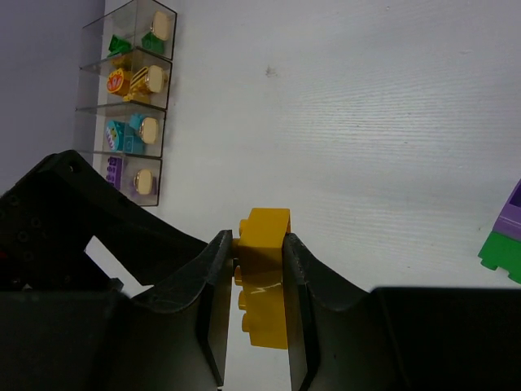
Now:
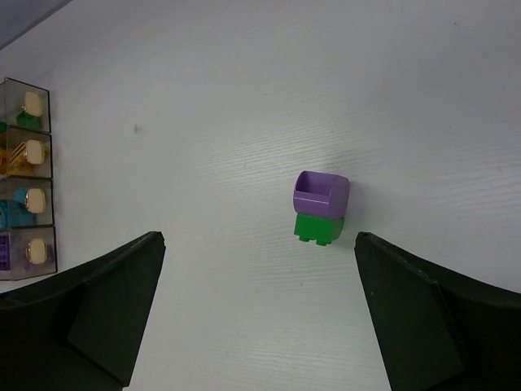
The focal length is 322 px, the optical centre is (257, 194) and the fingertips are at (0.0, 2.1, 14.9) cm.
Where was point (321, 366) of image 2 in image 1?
out of view
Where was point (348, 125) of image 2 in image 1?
out of view
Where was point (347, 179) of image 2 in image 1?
out of view
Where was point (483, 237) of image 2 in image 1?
out of view
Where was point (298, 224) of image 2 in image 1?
[488, 244]
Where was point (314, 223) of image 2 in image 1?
[517, 252]
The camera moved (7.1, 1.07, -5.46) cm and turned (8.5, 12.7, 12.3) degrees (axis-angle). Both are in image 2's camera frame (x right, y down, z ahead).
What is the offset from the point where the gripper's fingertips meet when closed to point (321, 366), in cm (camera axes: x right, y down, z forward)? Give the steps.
In image 1: out of view, so can't triangulate
Depth by eye ≈ 31.1 cm
Right of the camera ≈ 6.3 cm
Down from the camera ≈ 16.8 cm
Offset = (right, down, depth) - fingertips = (6.3, 16.8, 31.1) - (0.0, 2.1, 14.9) = (6.3, 14.7, 16.2) cm
Is that point where the fingertips would close? no
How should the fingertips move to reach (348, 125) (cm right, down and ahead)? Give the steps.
In image 1: out of view, so can't triangulate
Depth by eye ≈ 30.8 cm
Right of the camera = (x - centre x) * depth / focal length = (348 - 257) * 30.8 / 322 = 8.7 cm
Down from the camera = (y - centre y) * depth / focal length = (125 - 194) * 30.8 / 322 = -6.6 cm
Offset = (right, down, depth) - fingertips = (8.7, -6.6, 30.8) - (0.0, 2.1, 14.9) = (8.7, -8.7, 15.9) cm
Is that point where the fingertips would close? no
